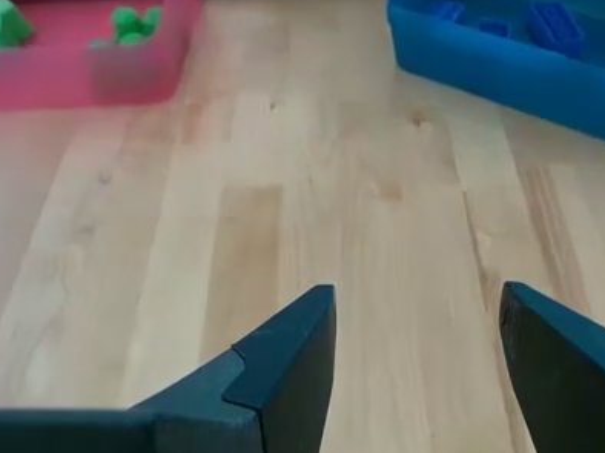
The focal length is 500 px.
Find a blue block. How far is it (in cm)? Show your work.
Pixel: (555, 29)
Edge pixels: (527, 17), (584, 36)
Apparent span = √((584 − 527)² + (36 − 17)²) = 60 px
Actual span ≈ 5.8 cm
Depth = focal length × actual span / apparent span = 500 × 5.8 / 60 = 48.3 cm
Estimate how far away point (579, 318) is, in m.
0.086
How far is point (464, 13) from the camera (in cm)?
49.8
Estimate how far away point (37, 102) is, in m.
0.442
